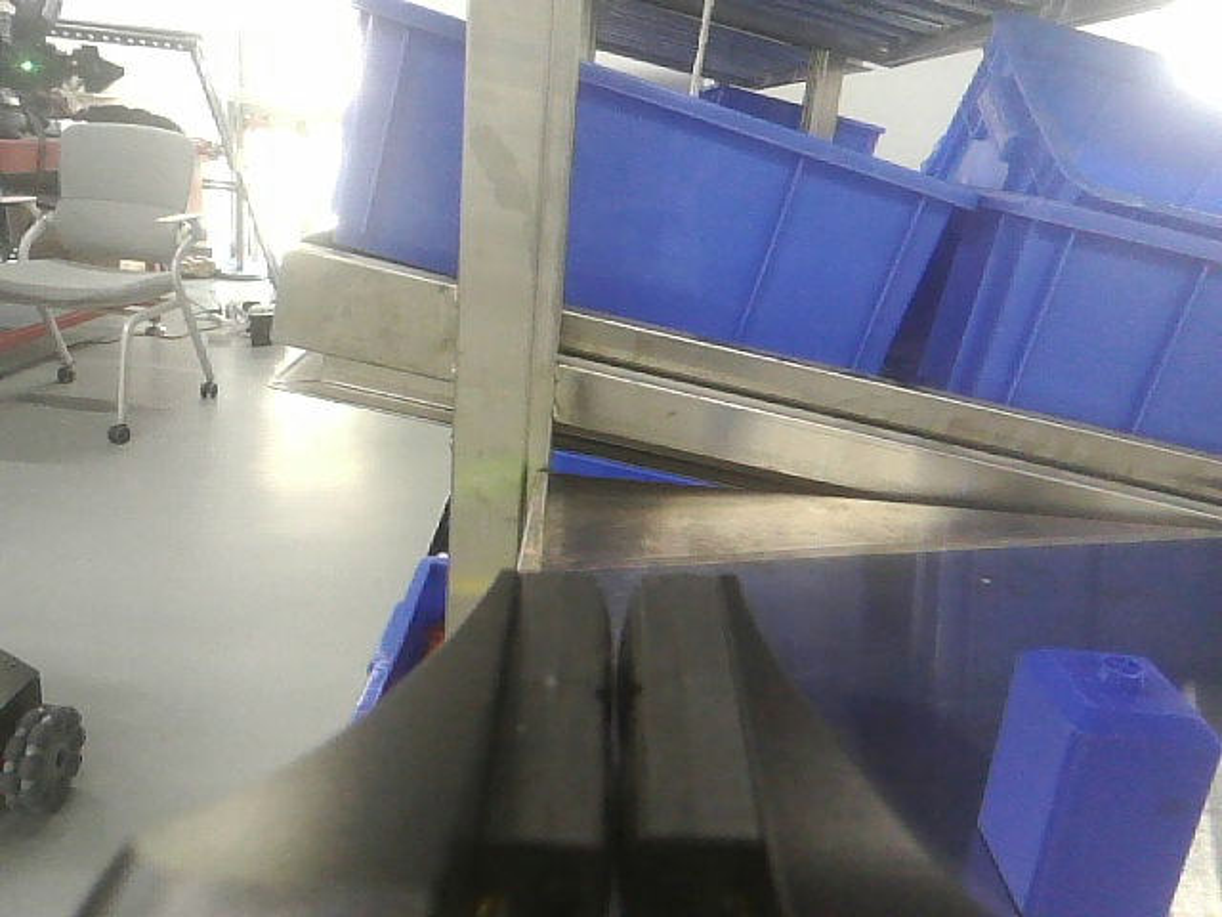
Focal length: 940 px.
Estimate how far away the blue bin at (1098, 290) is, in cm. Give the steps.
Real size: about 14.6 cm
Edge pixels: (1068, 417), (1116, 216)
Size in the image = sqrt((1116 - 1068)^2 + (417 - 216)^2) = 207 px
Distance = focal length * real size / size in the image = 940 * 14.6 / 207 = 66.3 cm
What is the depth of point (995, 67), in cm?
82.5
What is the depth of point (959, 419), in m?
0.668
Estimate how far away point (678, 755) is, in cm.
7.9
